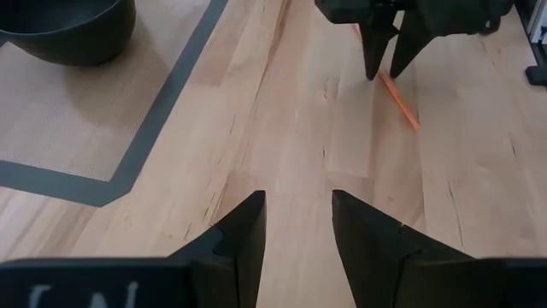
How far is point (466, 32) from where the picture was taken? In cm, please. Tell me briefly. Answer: Point (466, 32) appears at a camera distance of 21.8 cm.
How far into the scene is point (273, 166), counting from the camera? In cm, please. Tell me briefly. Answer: The range from the camera to point (273, 166) is 27.6 cm.
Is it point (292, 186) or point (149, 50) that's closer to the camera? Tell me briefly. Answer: Of point (292, 186) and point (149, 50), the one in front from the camera's view is point (292, 186).
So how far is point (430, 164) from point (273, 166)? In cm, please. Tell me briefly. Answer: The 3D distance between point (430, 164) and point (273, 166) comes to 15.7 cm.
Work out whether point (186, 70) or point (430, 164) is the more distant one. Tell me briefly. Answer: Between point (186, 70) and point (430, 164), the more distant from the lens is point (186, 70).
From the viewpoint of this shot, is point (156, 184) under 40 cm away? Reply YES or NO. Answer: YES.
